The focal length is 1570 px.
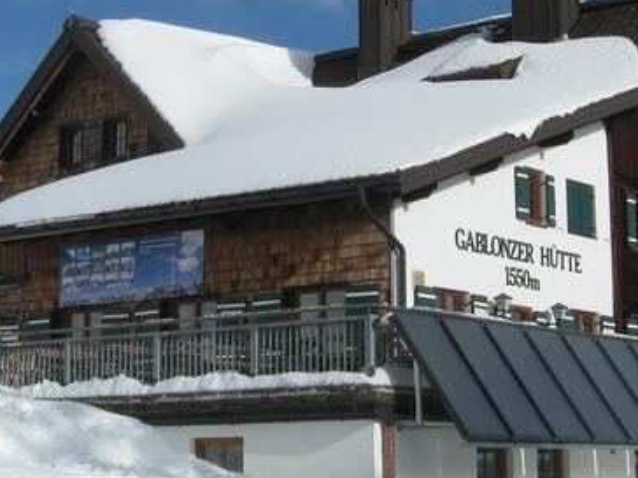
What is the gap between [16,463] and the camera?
1898cm

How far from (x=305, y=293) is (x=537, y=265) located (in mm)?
4506

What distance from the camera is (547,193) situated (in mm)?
27732

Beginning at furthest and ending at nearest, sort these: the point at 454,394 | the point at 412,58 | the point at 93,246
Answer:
the point at 412,58 → the point at 93,246 → the point at 454,394

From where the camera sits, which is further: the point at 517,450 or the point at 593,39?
the point at 593,39

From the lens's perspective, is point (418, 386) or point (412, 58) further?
point (412, 58)

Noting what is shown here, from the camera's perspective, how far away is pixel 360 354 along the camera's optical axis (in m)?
21.5

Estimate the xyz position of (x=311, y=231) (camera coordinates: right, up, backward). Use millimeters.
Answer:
(-125, 112, -24932)

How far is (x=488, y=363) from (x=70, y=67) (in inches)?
595

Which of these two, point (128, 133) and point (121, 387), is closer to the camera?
point (121, 387)

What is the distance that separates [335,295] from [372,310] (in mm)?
3252

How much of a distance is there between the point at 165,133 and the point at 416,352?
11.5 meters

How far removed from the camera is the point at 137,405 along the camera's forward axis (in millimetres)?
23511

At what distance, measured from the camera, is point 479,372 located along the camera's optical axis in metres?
21.1

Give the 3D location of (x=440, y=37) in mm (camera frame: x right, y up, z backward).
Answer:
(2685, 4442, -34441)

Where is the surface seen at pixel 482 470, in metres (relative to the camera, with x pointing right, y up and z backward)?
(2.38, -3.36, -22.94)

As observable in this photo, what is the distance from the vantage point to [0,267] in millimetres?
30552

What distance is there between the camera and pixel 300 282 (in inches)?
981

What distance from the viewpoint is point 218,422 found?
2245cm

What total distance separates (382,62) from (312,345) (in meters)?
13.5

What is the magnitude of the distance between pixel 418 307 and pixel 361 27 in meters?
13.7

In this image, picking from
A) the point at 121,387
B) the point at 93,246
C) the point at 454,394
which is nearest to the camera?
the point at 454,394

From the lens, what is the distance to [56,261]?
95.0 ft
